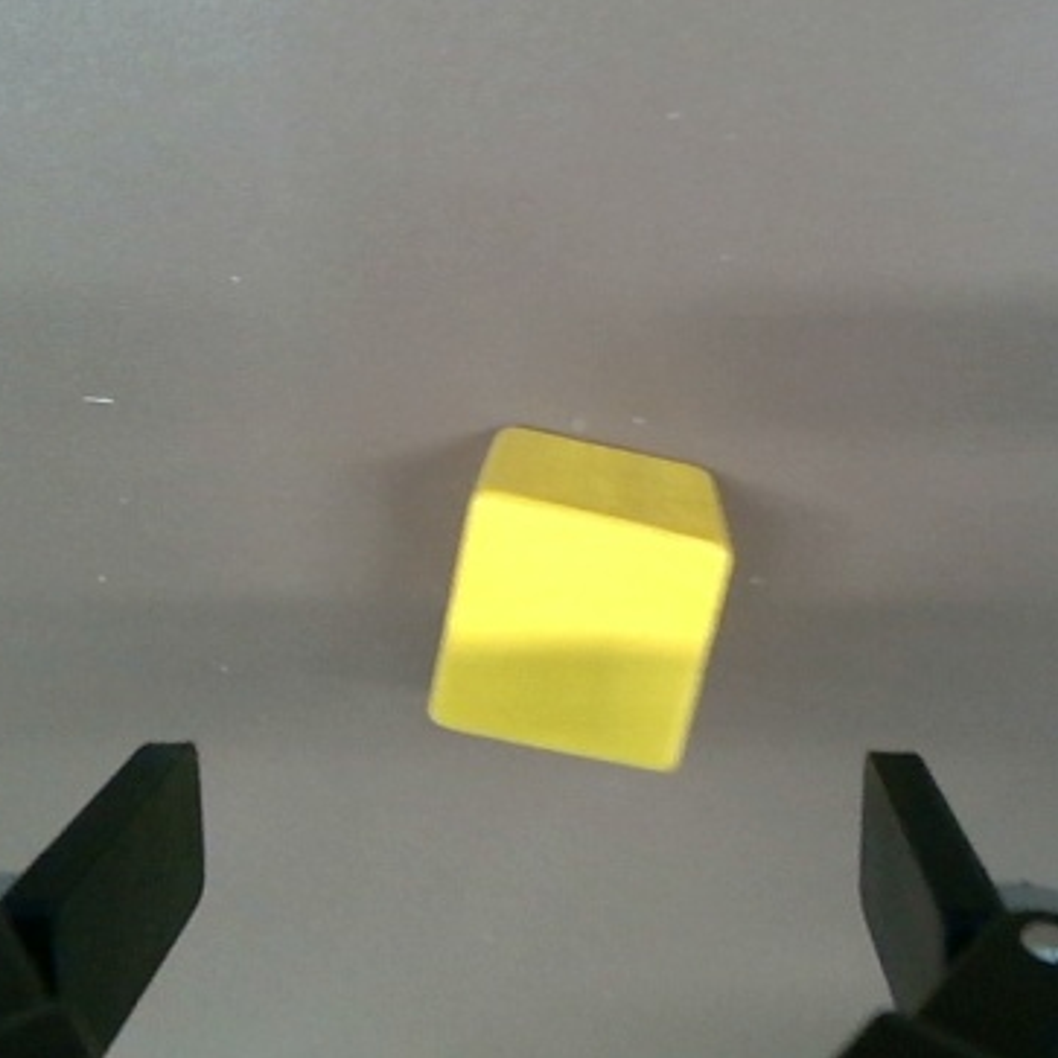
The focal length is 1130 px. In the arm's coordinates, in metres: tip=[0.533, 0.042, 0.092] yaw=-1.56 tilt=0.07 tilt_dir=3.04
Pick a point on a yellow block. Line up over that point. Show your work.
Yellow block: at (584, 598)
Where the gripper would land: (558, 636)
Gap right in the image ≈ 0.005 m
Gap up in the image ≈ 0.008 m
Image right, in the arm's axes = (cos(yaw), sin(yaw)) = (cos(-1.56), sin(-1.56)) = (0.011, -1.000)
Image up, in the arm's axes = (-sin(yaw), cos(yaw)) = (1.000, 0.011)
Move = gap right · image right + gap up · image up = 0.005 · (0.011, -1.000) + 0.008 · (1.000, 0.011) = (0.008, -0.005) m
Goal = tip + move = (0.533, 0.042) + (0.008, -0.005) = (0.541, 0.037) m
Distance to move = √(0.008² + (-0.005)²) = 0.009 m
Already lined up (within 0.02 m)? 0.009 < 0.02, so yes
